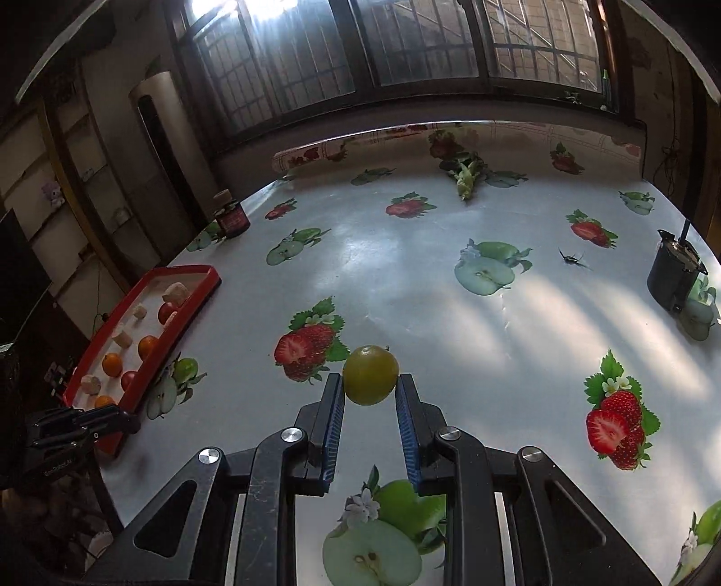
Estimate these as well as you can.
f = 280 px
farthest of the spot at pixel (194, 311) and the spot at pixel (158, 178): spot at pixel (158, 178)
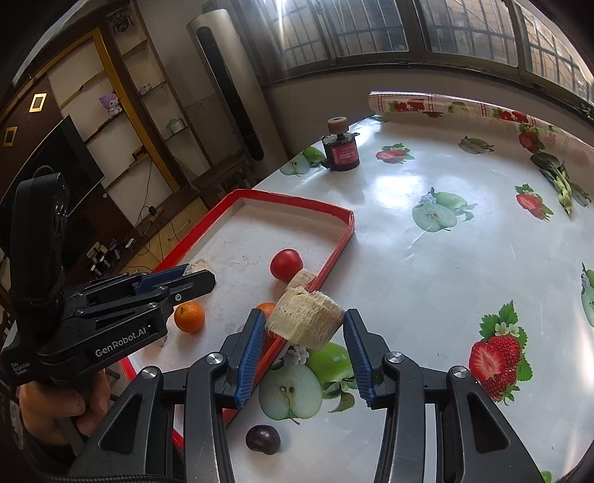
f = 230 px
farthest of the spot at pixel (228, 350) and the spot at pixel (364, 311): spot at pixel (364, 311)
